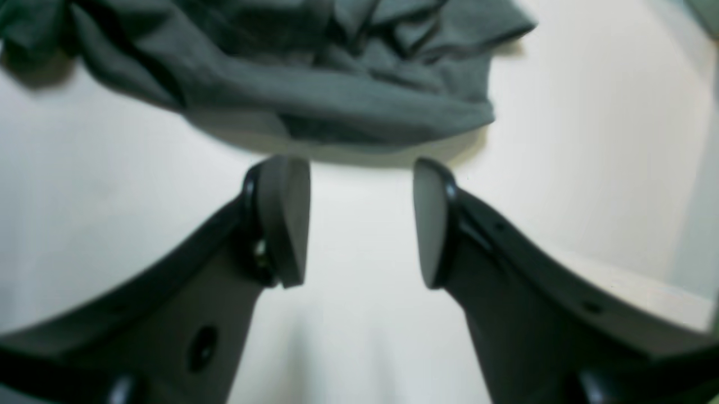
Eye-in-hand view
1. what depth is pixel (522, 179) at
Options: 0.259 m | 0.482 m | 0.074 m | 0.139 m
0.259 m
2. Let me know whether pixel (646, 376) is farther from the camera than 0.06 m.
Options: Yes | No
No
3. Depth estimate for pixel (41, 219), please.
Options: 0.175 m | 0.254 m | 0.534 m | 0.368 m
0.175 m
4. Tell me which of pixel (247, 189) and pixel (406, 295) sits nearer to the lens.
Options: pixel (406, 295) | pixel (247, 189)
pixel (247, 189)
